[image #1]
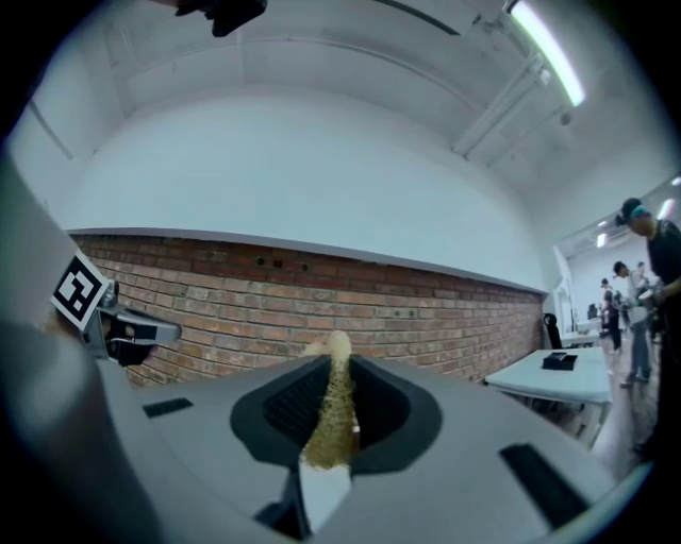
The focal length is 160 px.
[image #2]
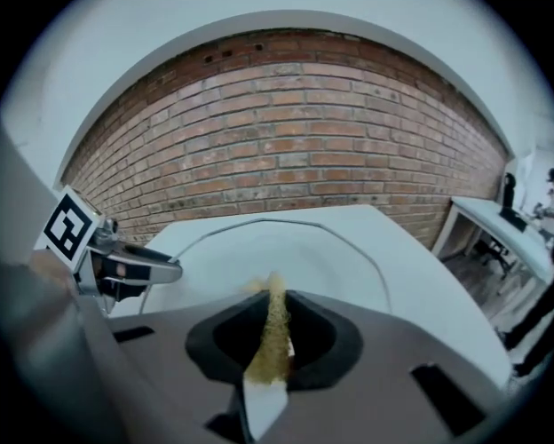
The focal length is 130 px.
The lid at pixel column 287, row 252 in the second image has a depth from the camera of 28.7 cm.
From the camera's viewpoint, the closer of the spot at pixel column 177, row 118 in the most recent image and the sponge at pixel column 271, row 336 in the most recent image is the sponge at pixel column 271, row 336 in the most recent image.
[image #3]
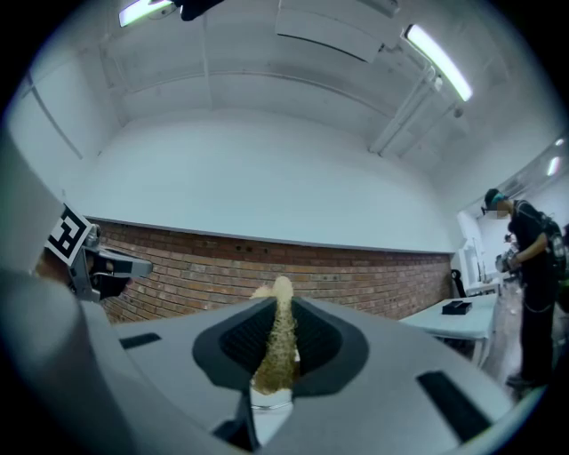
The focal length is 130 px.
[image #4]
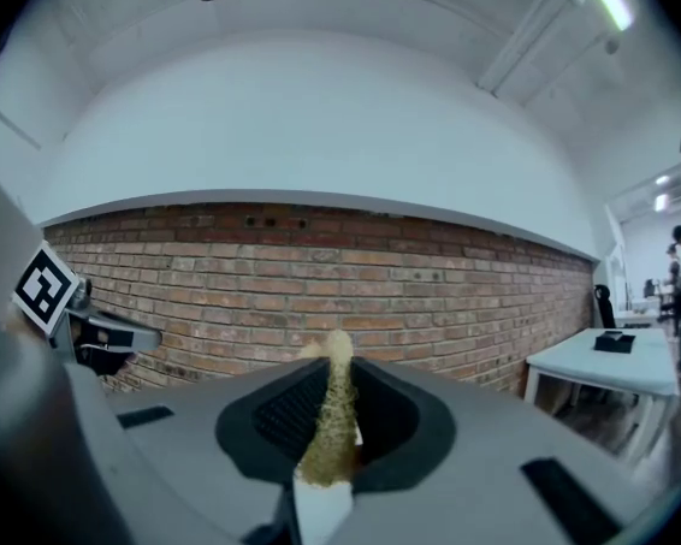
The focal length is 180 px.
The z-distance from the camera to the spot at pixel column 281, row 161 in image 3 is 107.5 cm.
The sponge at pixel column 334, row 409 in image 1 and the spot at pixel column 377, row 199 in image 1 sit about 78.8 cm from each other.
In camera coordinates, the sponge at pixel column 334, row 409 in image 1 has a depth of 8.8 cm.
